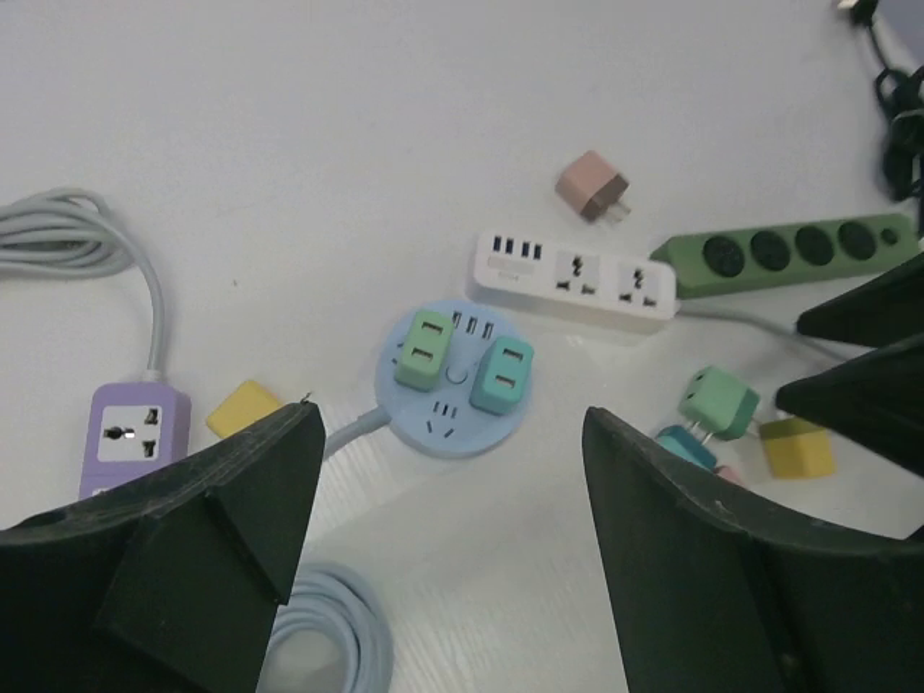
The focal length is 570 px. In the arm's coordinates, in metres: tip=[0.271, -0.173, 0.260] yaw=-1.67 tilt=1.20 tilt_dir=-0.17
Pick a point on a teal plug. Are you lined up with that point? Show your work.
Teal plug: at (506, 367)
Where the gripper would land if lowered straight down: (398, 484)
Error right in the image ~ 0.058 m
Error up in the image ~ 0.065 m
Image right, in the arm's axes = (cos(yaw), sin(yaw)) = (cos(-1.67), sin(-1.67)) = (-0.099, -0.995)
Image up, in the arm's axes = (-sin(yaw), cos(yaw)) = (0.995, -0.099)
Move = error right * image right + error up * image up = 0.058 * (-0.099, -0.995) + 0.065 * (0.995, -0.099) = (0.059, -0.064) m
Target = tip + move = (0.271, -0.173) + (0.059, -0.064) = (0.330, -0.237) m
Length of the move = sqrt(0.059**2 + (-0.064)**2) = 0.087 m
Lined up (within 0.02 m)? 0.087 >= 0.02, so no
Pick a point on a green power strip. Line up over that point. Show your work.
Green power strip: at (794, 253)
Where the gripper would land if lowered straight down: (398, 484)
Error right in the image ~ 0.317 m
Error up in the image ~ 0.190 m
Image right, in the arm's axes = (cos(yaw), sin(yaw)) = (cos(-1.67), sin(-1.67)) = (-0.099, -0.995)
Image up, in the arm's axes = (-sin(yaw), cos(yaw)) = (0.995, -0.099)
Move = error right * image right + error up * image up = 0.317 * (-0.099, -0.995) + 0.190 * (0.995, -0.099) = (0.158, -0.334) m
Target = tip + move = (0.271, -0.173) + (0.158, -0.334) = (0.429, -0.507) m
Length of the move = sqrt(0.158**2 + (-0.334)**2) = 0.369 m
Already lined up (within 0.02 m)? 0.369 >= 0.02, so no
